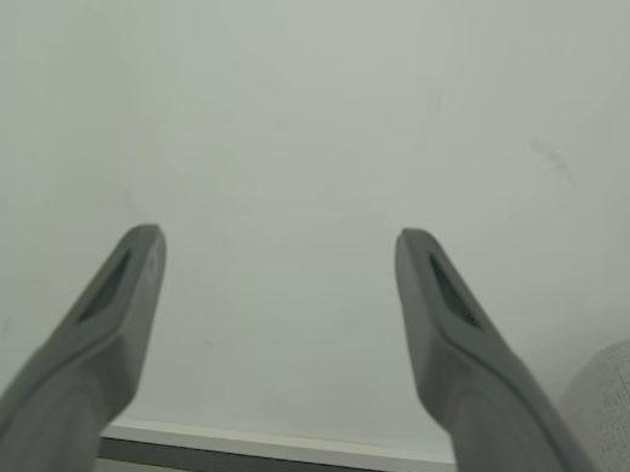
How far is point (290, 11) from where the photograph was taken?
528mm

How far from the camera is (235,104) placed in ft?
1.88

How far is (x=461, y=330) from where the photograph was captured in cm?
8.8

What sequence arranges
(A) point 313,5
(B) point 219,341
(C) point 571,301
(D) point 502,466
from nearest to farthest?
1. (D) point 502,466
2. (A) point 313,5
3. (C) point 571,301
4. (B) point 219,341

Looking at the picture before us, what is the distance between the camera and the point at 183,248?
650mm

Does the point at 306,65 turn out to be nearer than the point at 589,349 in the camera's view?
Yes

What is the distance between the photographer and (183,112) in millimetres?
585

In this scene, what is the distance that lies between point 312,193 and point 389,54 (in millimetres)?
155

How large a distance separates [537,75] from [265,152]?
261 millimetres

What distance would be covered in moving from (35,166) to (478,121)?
0.47m

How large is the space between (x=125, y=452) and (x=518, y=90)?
65.5 cm

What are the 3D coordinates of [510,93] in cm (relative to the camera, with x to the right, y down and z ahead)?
(17.2, -12.8, 52.7)

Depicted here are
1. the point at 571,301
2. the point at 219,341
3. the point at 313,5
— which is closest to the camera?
the point at 313,5

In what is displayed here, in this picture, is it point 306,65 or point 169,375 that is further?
point 169,375

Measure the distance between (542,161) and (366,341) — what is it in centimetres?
26.4

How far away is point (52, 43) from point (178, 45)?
0.14 meters

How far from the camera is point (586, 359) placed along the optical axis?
62.3 cm

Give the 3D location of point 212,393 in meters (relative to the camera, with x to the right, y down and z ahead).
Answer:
(-0.128, 0.191, 0.729)

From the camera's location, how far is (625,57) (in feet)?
1.64

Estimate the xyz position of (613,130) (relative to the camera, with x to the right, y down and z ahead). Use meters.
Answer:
(0.261, -0.094, 0.525)

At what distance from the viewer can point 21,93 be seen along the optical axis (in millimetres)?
608

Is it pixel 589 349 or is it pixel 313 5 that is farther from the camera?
pixel 589 349

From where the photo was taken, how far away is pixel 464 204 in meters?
0.58
